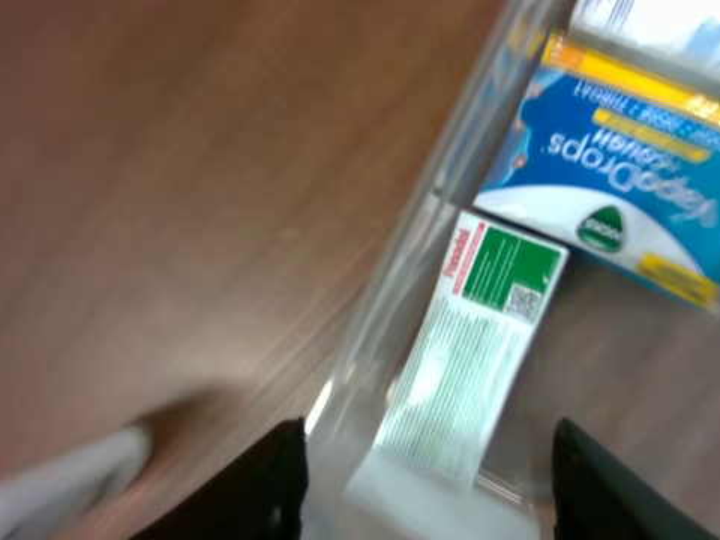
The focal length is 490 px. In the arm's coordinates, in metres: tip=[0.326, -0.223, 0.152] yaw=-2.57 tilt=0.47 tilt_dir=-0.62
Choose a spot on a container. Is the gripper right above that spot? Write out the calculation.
Container: pixel (698, 389)
Going straight down, the gripper lands at: (483, 339)
Gap right in the picture ≈ 0.101 m
Gap up in the picture ≈ -0.026 m
Picture right, in the arm's axes = (cos(yaw), sin(yaw)) = (cos(-2.57), sin(-2.57)) = (-0.841, -0.541)
Picture up, in the arm's axes = (-sin(yaw), cos(yaw)) = (0.541, -0.841)
Move = gap right · picture right + gap up · picture up = 0.101 · (-0.841, -0.541) + (-0.026) · (0.541, -0.841) = (-0.099, -0.033) m
New position = tip + move = (0.326, -0.223) + (-0.099, -0.033) = (0.227, -0.256) m
Distance to move = √((-0.099)² + (-0.033)²) = 0.104 m
Lined up (within 0.02 m)? 0.104 ≥ 0.02, so no
